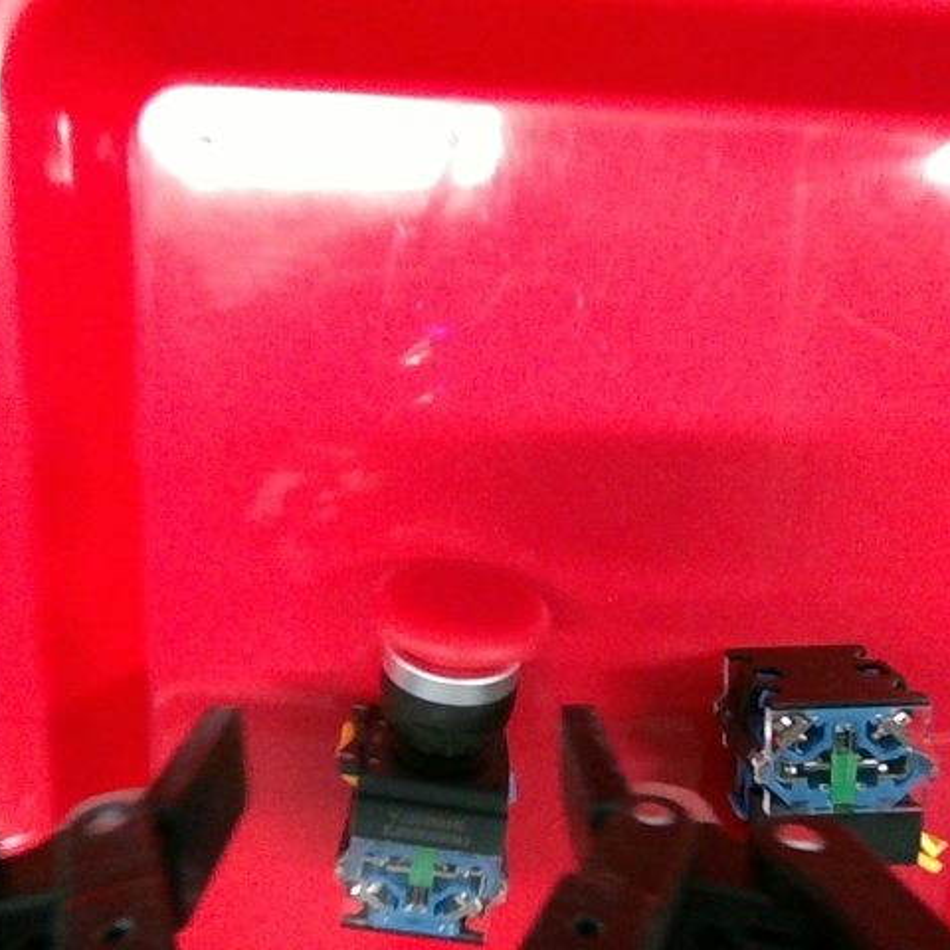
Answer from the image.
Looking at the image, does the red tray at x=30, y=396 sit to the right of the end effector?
no

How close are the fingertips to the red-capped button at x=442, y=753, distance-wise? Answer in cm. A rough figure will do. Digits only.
1

